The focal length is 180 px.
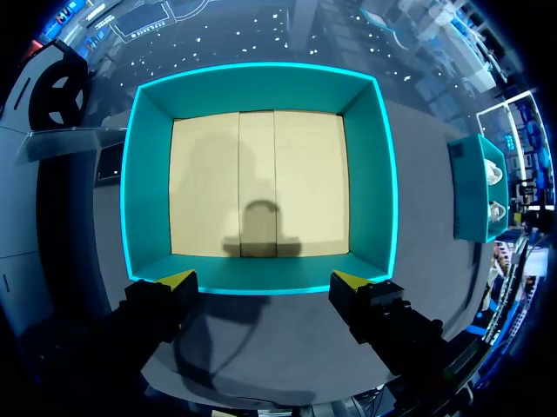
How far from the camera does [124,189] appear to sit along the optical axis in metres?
0.19

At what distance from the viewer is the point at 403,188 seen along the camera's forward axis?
344 mm

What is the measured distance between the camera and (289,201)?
1.089 ft

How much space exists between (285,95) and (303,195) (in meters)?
0.18

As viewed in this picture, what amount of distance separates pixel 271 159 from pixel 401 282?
0.43m

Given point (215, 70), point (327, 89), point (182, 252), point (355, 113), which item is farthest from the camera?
point (182, 252)

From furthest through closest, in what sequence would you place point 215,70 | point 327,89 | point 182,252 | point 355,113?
point 182,252
point 355,113
point 327,89
point 215,70

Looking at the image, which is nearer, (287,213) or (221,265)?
(221,265)

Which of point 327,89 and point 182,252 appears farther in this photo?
point 182,252

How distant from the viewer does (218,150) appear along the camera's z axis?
1.067ft

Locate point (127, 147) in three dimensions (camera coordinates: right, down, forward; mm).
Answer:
(-204, -86, 190)

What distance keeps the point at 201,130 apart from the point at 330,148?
0.26 metres

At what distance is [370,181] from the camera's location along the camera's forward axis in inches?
10.21

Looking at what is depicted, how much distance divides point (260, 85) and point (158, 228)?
0.30 m

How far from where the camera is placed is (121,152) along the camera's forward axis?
1.053ft

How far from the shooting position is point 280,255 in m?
0.33

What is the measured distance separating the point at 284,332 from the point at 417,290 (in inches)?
14.87

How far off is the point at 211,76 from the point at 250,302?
0.41 metres

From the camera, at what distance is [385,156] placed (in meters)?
0.21

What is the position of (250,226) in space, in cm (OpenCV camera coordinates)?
(-4.0, 3.3, 33.1)

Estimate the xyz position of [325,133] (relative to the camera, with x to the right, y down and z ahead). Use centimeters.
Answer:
(10.4, -14.6, 33.0)

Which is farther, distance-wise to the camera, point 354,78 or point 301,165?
point 301,165

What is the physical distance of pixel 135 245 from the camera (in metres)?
0.21
